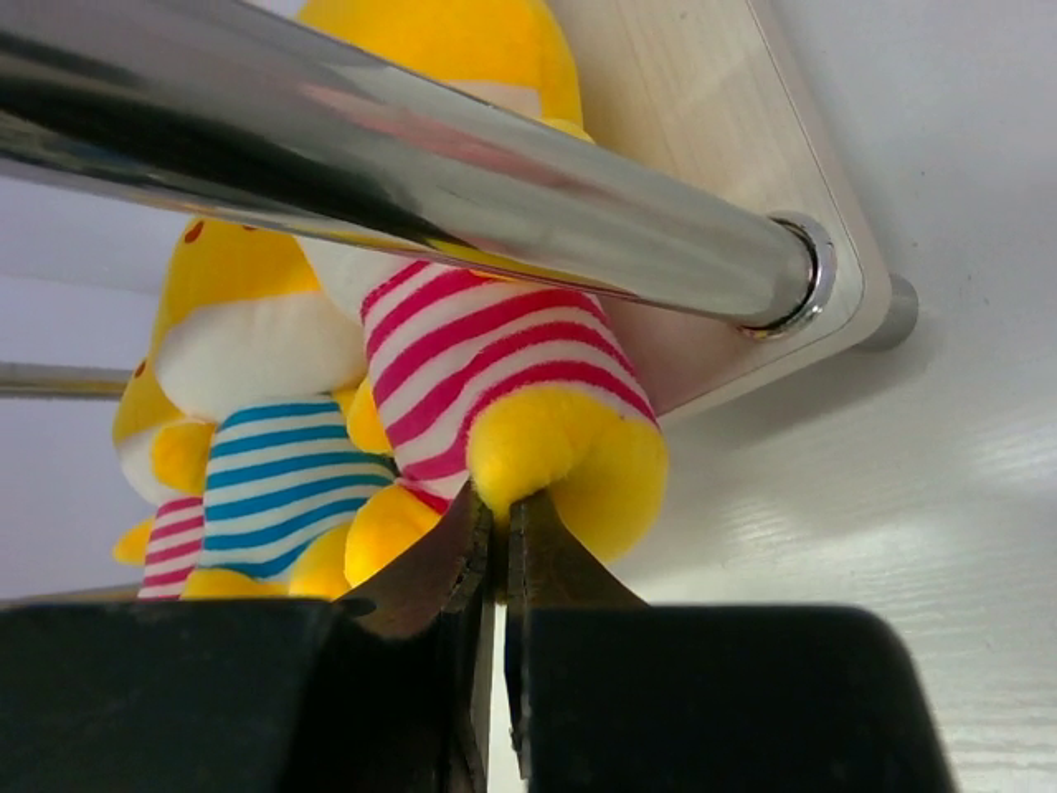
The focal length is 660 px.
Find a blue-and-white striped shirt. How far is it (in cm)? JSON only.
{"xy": [288, 478], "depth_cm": 24.3}
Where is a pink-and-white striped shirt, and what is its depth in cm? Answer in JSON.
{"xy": [456, 337], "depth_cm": 15.6}
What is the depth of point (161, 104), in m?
0.07
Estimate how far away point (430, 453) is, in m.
0.16
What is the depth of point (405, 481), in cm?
17.6
